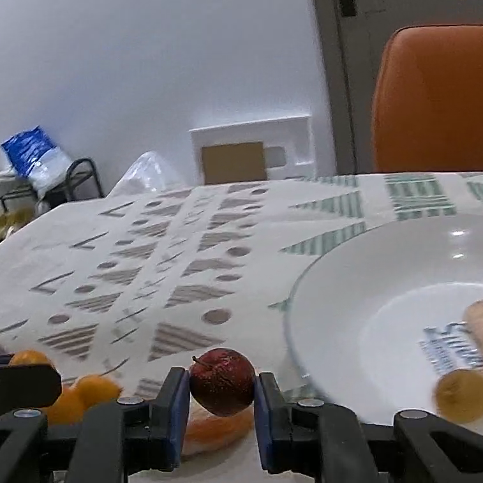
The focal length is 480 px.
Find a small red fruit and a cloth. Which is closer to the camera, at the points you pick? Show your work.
Small red fruit: at (220, 376), depth ≈ 13.5 cm
Cloth: at (128, 287), depth ≈ 38.0 cm
Compare the depths: 13.5 < 38.0
Answer: small red fruit
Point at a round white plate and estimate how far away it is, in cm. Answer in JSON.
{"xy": [376, 310], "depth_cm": 28.5}
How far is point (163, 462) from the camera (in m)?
0.091
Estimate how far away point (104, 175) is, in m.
1.971
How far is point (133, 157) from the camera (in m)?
1.896
